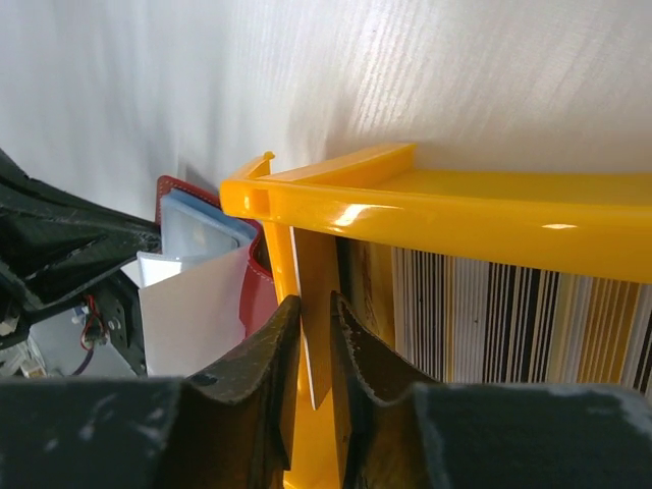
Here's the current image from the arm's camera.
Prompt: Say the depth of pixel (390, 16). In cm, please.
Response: 14.1

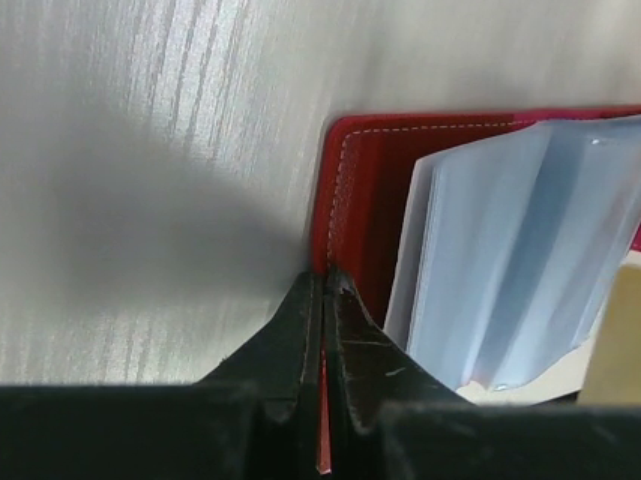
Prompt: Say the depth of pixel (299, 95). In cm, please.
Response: 12.0

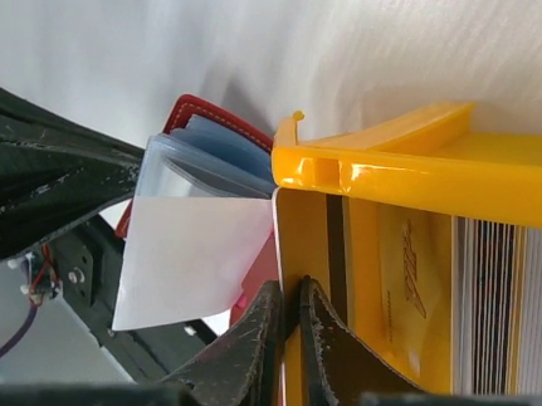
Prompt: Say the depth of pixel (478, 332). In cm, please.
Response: 17.1

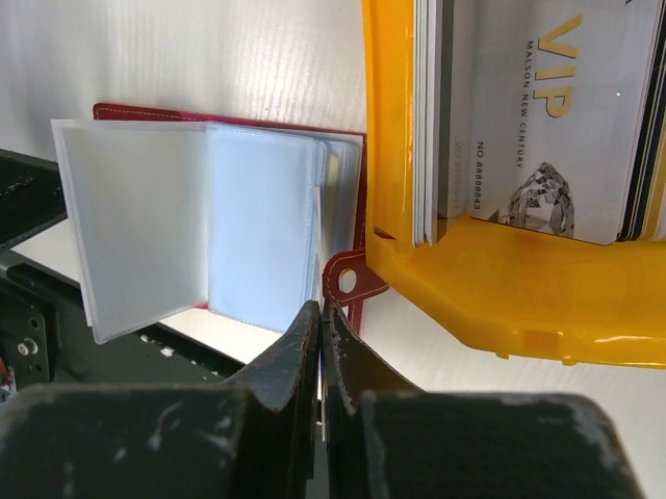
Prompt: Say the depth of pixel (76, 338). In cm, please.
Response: 28.8

